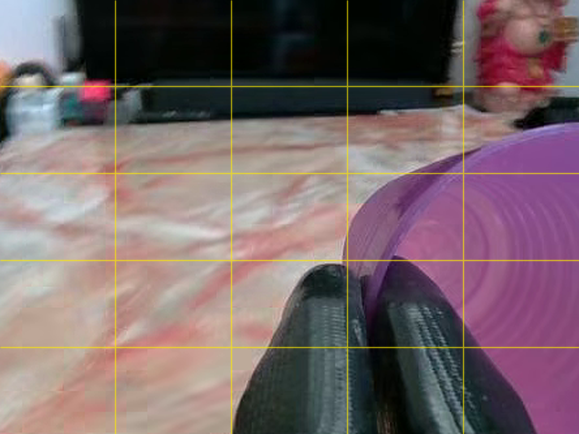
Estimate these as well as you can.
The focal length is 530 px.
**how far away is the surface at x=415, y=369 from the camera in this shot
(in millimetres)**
63

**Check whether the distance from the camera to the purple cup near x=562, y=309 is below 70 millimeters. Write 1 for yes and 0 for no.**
0

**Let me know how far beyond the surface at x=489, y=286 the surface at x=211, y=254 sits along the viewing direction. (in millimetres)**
297

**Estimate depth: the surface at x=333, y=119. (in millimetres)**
888

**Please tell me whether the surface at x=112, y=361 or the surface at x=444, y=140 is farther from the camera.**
surface at x=444, y=140

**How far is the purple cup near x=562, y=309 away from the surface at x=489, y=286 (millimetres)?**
25

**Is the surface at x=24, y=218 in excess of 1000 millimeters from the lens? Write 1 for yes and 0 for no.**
0

